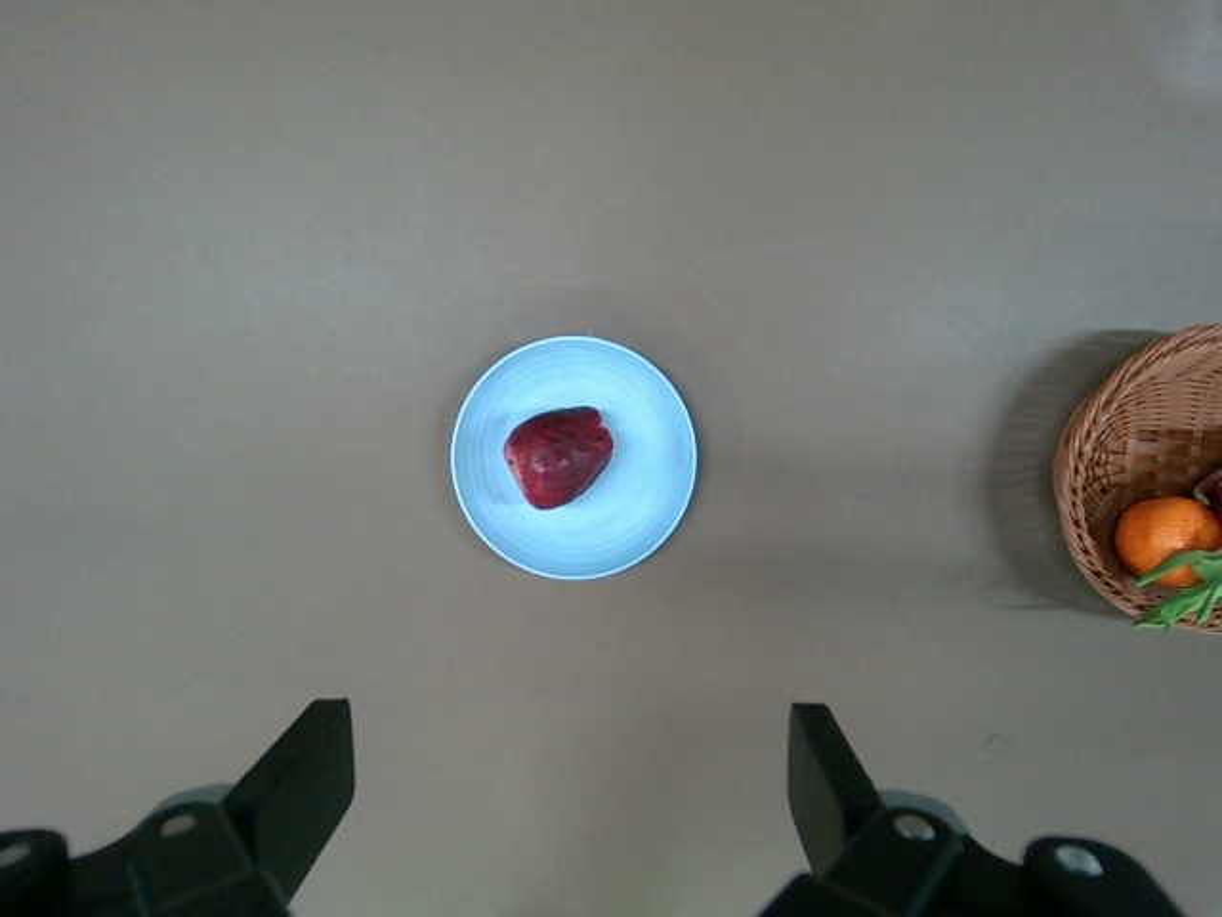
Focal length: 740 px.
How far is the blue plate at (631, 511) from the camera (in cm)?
60.4
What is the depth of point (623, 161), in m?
0.594
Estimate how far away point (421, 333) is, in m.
0.608
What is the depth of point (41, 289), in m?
0.596
